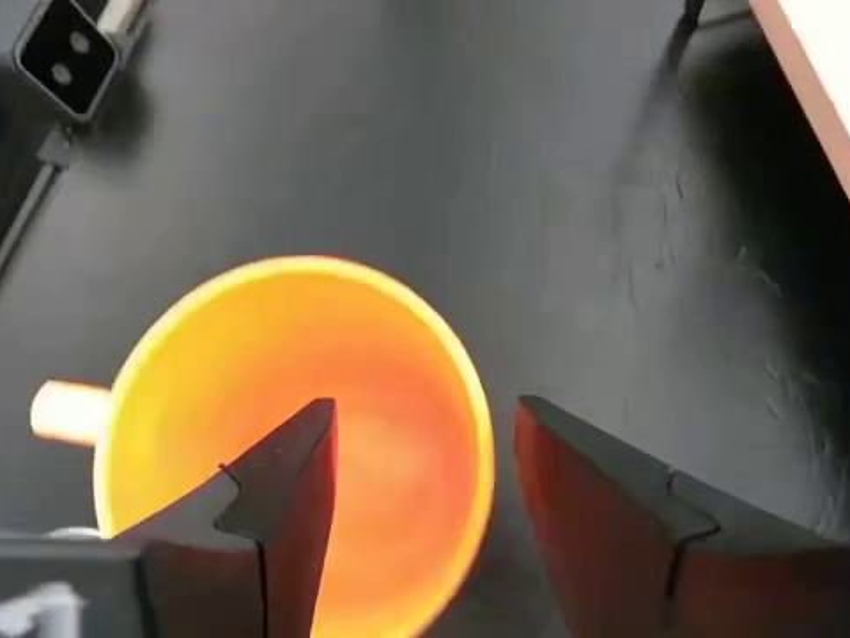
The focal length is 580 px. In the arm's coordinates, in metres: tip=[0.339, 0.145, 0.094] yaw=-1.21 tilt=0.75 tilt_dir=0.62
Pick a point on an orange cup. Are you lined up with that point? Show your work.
Orange cup: pixel (301, 328)
Where the gripper would land, going straight down: (462, 472)
Error right in the image: about -0.032 m
Error up in the image: about 0.028 m
Image right, in the arm's axes = (cos(yaw), sin(yaw)) = (cos(-1.21), sin(-1.21)) = (0.353, -0.936)
Image up, in the arm's axes = (-sin(yaw), cos(yaw)) = (0.936, 0.353)
Move = error right * image right + error up * image up = -0.032 * (0.353, -0.936) + 0.028 * (0.936, 0.353) = (0.015, 0.040) m
Goal = tip + move = (0.339, 0.145) + (0.015, 0.040) = (0.354, 0.185) m
Length of the move = sqrt(0.015^2 + 0.040^2) = 0.043 m
Lined up (within 0.02 m)? 0.043 >= 0.02, so no
